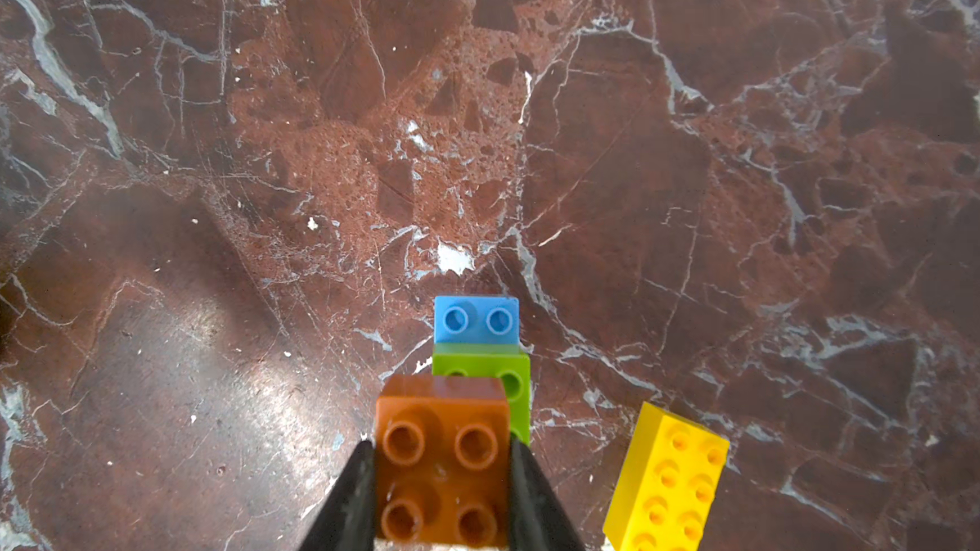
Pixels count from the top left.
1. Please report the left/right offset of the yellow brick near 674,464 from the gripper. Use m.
Just about 0.106 m to the right.
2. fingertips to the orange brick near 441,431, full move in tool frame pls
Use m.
I'd say 0.000 m to the left, 0.011 m up and 0.002 m back.
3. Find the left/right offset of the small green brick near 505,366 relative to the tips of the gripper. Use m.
I'd say 0.020 m to the right.
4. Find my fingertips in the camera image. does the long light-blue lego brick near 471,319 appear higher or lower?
The long light-blue lego brick near 471,319 is higher in the camera image.
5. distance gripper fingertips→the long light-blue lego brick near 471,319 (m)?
Looks like 0.051 m.
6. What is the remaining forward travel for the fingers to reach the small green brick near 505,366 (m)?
Close to 0.030 m.
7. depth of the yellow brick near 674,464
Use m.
0.173 m or so.
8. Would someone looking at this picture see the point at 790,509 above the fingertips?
No.
